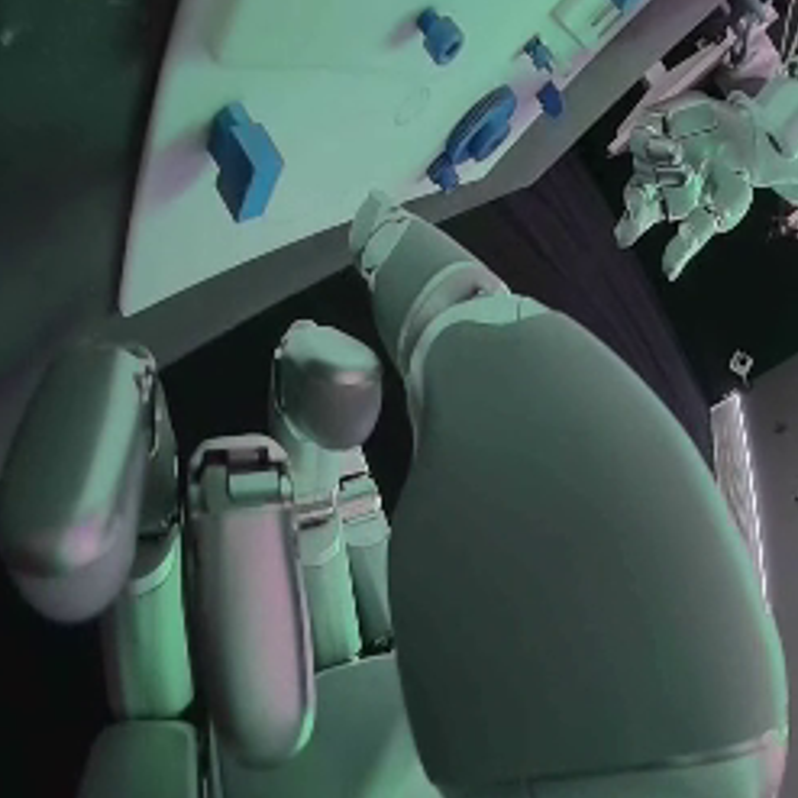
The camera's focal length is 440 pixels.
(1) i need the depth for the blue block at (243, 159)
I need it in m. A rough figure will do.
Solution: It's 0.12m away.
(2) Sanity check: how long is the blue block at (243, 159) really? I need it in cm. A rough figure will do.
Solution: Somewhere around 3cm.
